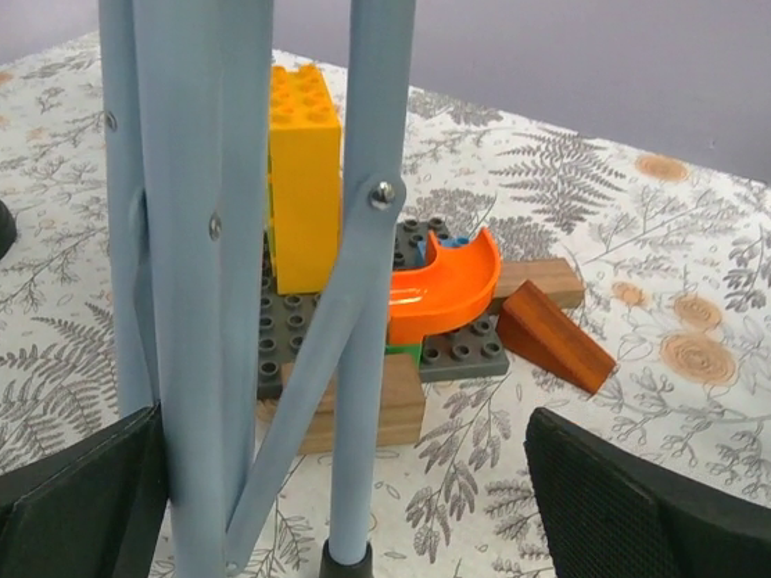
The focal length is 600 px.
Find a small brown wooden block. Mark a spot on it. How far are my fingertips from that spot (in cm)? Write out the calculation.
Where the fingertips would meet: pixel (347, 414), depth ~ 14.9 cm
Small brown wooden block: pixel (538, 333), depth ~ 30.4 cm
Ahead = object depth - fingertip depth = 30.4 - 14.9 = 15.5 cm
Right of the fingertips ~ 9.5 cm
Down from the fingertips ~ -2.2 cm
Total distance = sqrt(ahead**2 + right**2 + down**2) = sqrt(15.5**2 + 9.5**2 + (-2.2)**2) = 18.3 cm
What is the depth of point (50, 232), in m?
0.378
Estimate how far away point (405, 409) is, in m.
0.257
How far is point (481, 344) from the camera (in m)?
0.307
